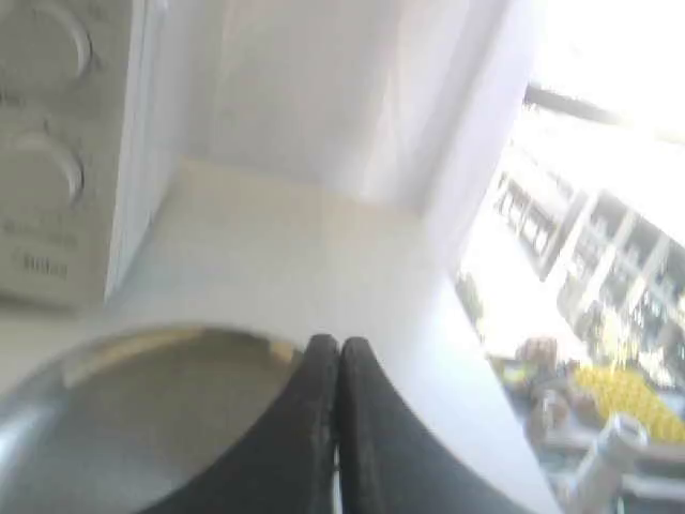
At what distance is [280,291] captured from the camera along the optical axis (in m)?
0.488

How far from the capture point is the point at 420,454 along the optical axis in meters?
0.074

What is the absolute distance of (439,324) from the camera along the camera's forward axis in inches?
19.76

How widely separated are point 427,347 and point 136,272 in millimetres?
263

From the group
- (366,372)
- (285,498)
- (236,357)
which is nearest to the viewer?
(285,498)

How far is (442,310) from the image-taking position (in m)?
0.528

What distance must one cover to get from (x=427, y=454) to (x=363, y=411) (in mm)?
15

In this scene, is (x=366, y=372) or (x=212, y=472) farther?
(x=366, y=372)

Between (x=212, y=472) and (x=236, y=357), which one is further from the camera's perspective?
(x=236, y=357)

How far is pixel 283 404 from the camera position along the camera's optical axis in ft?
0.283

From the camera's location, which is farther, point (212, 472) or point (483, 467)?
point (483, 467)

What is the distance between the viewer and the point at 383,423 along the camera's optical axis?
3.21 inches

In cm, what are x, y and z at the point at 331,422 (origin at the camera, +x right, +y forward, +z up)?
(-0.2, 8.8, -3.1)

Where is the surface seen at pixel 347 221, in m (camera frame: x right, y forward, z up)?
(0.008, 0.673, 0.019)

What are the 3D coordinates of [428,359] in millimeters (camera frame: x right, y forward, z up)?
(74, 450, -105)

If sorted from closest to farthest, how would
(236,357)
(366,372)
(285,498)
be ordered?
(285,498) → (366,372) → (236,357)

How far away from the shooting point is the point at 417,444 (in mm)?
77

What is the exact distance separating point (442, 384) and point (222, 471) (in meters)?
0.380

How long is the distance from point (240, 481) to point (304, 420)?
0.72 inches

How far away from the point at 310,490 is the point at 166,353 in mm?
294

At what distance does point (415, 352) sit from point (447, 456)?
388mm

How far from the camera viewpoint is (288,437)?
7.6cm

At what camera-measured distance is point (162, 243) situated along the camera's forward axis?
0.514 metres
